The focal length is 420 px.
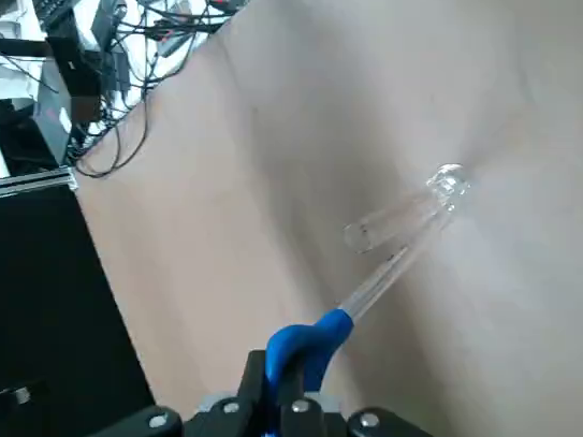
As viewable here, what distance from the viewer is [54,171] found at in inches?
51.31

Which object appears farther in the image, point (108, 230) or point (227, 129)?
point (108, 230)

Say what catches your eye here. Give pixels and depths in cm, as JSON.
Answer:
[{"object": "pipette", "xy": [310, 344], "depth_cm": 15.4}, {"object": "cylinder", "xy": [406, 213], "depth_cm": 44.9}]

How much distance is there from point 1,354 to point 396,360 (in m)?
1.103

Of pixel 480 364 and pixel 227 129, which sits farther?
pixel 227 129

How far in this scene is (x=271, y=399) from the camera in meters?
0.128

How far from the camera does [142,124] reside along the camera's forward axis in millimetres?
996

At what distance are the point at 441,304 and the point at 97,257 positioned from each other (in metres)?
1.141

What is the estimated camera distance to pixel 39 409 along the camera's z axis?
1.186 m

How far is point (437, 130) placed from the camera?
0.544 meters

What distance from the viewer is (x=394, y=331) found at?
673 millimetres

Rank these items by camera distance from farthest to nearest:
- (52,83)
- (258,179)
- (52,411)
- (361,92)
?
(52,411)
(52,83)
(258,179)
(361,92)

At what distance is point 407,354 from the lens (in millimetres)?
667

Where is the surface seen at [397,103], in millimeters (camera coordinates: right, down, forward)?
(146, -158, 570)

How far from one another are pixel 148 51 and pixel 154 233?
17.54 inches

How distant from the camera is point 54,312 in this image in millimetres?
1260

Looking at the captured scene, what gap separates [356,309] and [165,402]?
1318mm

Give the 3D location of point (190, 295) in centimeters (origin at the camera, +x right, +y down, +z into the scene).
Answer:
(-25.5, 19.6, 105.6)
